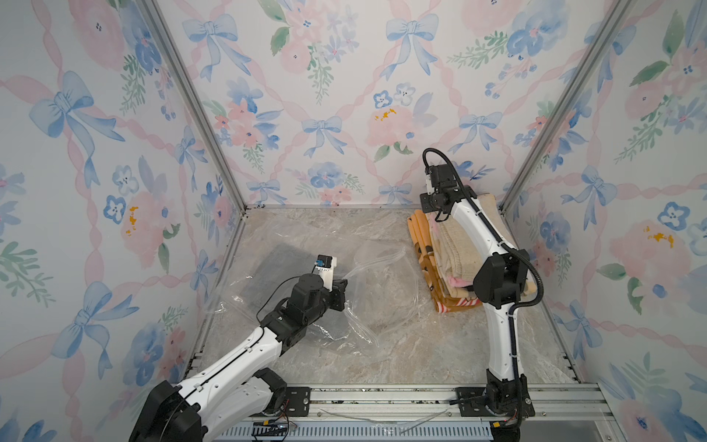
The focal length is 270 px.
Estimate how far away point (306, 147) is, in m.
1.049
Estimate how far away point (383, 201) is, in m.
1.263
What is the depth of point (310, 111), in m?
0.947
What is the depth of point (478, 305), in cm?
91.9
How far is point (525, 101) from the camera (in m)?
0.916
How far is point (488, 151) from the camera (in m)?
1.063
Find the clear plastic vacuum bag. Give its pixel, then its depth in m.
(383, 284), 0.995 m
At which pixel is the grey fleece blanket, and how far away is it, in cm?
(274, 265), 98.9 cm
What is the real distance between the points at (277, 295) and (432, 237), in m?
0.614
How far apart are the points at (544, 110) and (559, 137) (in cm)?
10.8
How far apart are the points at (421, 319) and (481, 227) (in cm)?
40.7
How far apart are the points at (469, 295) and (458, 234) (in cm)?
19.9
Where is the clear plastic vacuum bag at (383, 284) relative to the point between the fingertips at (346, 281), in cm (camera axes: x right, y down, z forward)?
12.7, 4.0, 18.2
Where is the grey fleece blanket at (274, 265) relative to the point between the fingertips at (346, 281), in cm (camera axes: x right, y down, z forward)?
-26.7, -2.8, 17.7
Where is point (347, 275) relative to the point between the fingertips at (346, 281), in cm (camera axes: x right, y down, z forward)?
0.3, -2.2, -1.7
